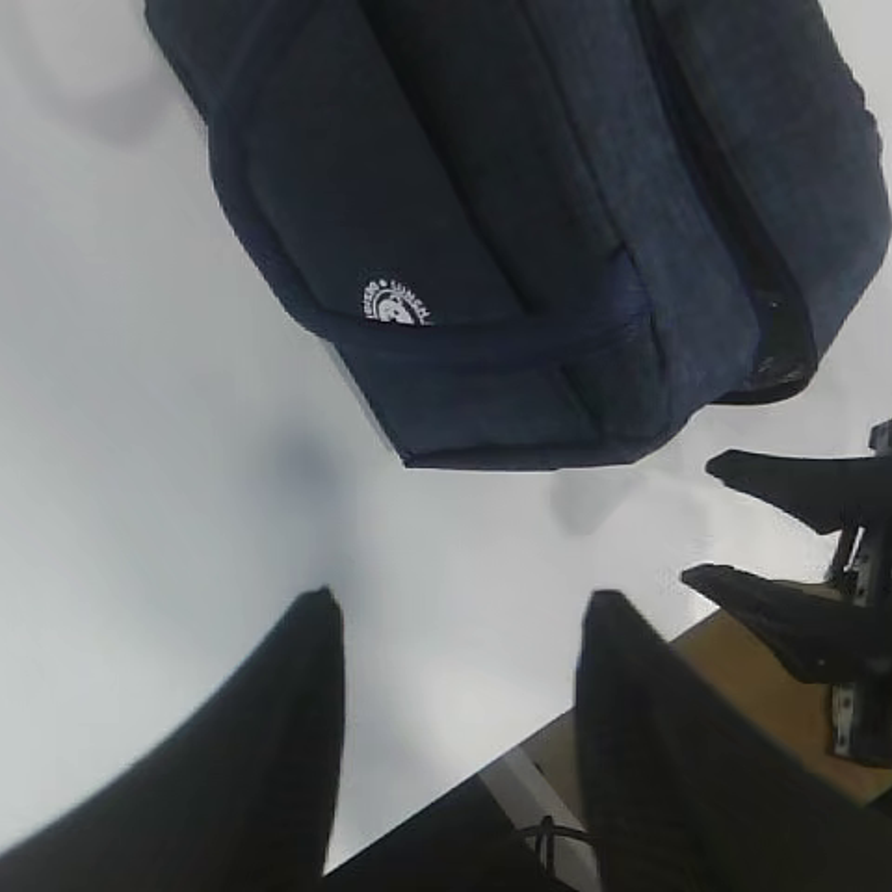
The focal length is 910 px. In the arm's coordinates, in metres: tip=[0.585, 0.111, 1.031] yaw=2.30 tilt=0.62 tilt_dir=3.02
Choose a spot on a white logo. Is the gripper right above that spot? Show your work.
White logo: pixel (391, 301)
Spot straight below the gripper: (127, 515)
Offset right in the image ≈ 0.064 m
Offset up in the image ≈ 0.076 m
Image right, in the arm's axes = (cos(yaw), sin(yaw)) = (cos(2.30), sin(2.30)) = (-0.666, 0.746)
Image up, in the arm's axes = (-sin(yaw), cos(yaw)) = (-0.746, -0.666)
Move = offset right × image right + offset up × image up = 0.064 × (-0.666, 0.746) + 0.076 × (-0.746, -0.666) = (-0.099, -0.003) m
New position = tip + move = (0.585, 0.111) + (-0.099, -0.003) = (0.486, 0.108) m
Length of the move = √((-0.099)² + (-0.003)²) = 0.099 m
Lined up (within 0.02 m)? 0.099 ≥ 0.02, so no
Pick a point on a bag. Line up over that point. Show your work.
Bag: pixel (567, 223)
Spot straight below the gripper: (127, 515)
Offset right in the image ≈ 0.086 m
Offset up in the image ≈ 0.091 m
Image right, in the arm's axes = (cos(yaw), sin(yaw)) = (cos(2.30), sin(2.30)) = (-0.666, 0.746)
Image up, in the arm's axes = (-sin(yaw), cos(yaw)) = (-0.746, -0.666)
Move = offset right × image right + offset up × image up = 0.086 × (-0.666, 0.746) + 0.091 × (-0.746, -0.666) = (-0.125, 0.004) m
New position = tip + move = (0.585, 0.111) + (-0.125, 0.004) = (0.460, 0.115) m
Length of the move = √((-0.125)² + 0.004²) = 0.125 m
Already lined up (within 0.02 m)? 0.125 ≥ 0.02, so no
